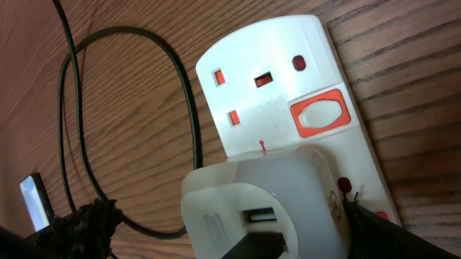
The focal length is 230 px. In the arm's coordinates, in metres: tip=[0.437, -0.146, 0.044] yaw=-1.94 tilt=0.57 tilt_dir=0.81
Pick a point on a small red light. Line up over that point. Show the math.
Small red light: at (298, 60)
Where the gripper would land: (228, 214)
Offset right in the image ~ 0.016 m
Offset up in the image ~ 0.062 m
Image right, in the arm's axes = (cos(yaw), sin(yaw)) = (cos(-1.94), sin(-1.94)) = (-0.361, -0.933)
Image up, in the arm's axes = (-sin(yaw), cos(yaw)) = (0.933, -0.361)
Move = offset right * image right + offset up * image up = 0.016 * (-0.361, -0.933) + 0.062 * (0.933, -0.361) = (0.052, -0.037) m
New position = tip + move = (0.437, -0.146) + (0.052, -0.037) = (0.489, -0.183) m
Distance to move = sqrt(0.052**2 + (-0.037)**2) = 0.064 m
Lined up to begin with (within 0.02 m)? 0.064 >= 0.02, so no
